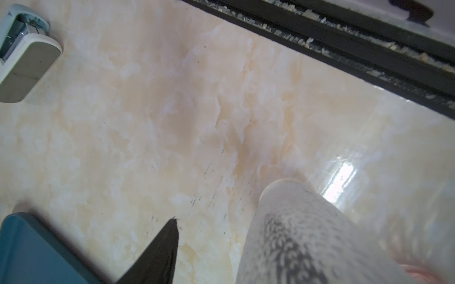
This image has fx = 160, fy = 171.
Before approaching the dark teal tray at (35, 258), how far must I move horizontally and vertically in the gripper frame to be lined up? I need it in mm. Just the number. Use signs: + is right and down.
-259, 152
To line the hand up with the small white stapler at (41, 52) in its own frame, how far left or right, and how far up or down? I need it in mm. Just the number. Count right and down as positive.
-205, -87
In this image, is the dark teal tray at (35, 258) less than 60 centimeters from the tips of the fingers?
Yep.
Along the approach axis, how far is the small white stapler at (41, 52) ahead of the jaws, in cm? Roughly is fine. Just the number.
14
